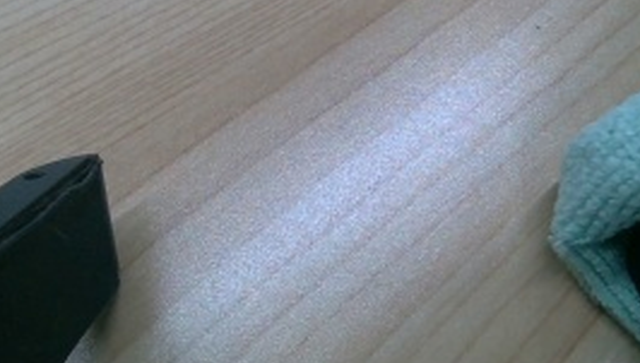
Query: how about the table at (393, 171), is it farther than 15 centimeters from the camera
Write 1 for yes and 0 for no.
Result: 0
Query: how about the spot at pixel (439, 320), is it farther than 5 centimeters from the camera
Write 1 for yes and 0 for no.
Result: 1
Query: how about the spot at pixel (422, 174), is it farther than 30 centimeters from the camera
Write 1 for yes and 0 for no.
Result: 0
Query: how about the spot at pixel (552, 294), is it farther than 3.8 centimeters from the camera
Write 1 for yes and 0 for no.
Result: 1
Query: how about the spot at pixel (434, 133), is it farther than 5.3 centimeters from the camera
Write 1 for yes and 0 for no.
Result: 1
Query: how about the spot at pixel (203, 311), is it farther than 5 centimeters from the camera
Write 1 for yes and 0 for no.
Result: 1
